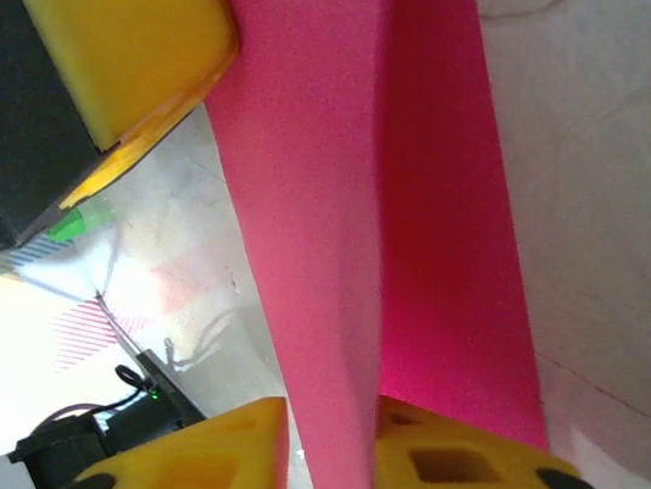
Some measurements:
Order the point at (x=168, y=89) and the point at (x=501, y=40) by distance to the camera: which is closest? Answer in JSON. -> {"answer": "point at (x=501, y=40)"}
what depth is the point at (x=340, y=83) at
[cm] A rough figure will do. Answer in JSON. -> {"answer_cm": 9}
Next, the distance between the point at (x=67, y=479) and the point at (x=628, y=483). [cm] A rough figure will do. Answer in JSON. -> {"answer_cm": 44}
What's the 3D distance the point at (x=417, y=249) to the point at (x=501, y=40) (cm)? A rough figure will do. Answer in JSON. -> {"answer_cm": 4}
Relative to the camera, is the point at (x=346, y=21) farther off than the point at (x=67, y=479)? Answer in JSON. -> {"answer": false}
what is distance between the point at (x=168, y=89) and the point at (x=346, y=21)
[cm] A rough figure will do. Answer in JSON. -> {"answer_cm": 4}
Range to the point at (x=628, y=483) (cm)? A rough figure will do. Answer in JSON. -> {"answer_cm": 8}
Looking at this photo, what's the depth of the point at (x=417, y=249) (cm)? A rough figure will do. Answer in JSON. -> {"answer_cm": 9}
